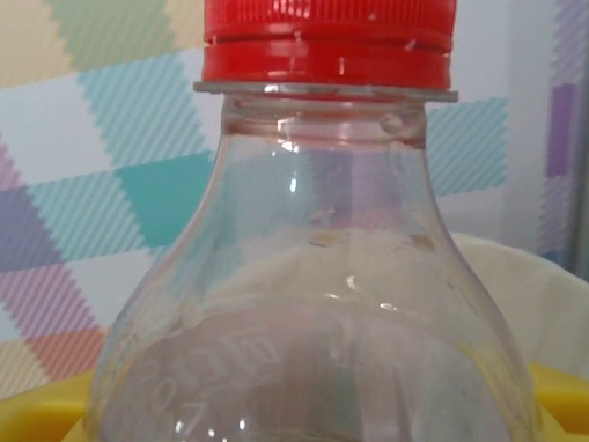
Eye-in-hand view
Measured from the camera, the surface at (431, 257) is 7.4 cm away.
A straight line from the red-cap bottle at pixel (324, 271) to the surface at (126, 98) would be 35.7 cm long.
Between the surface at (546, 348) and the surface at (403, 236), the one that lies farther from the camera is the surface at (546, 348).
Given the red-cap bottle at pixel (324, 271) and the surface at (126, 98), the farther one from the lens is the surface at (126, 98).
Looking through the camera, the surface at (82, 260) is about 45.9 cm away.
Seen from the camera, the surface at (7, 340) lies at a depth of 50.9 cm.
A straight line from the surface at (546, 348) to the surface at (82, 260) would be 41.1 cm long.
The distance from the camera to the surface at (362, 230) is 7.2 cm.
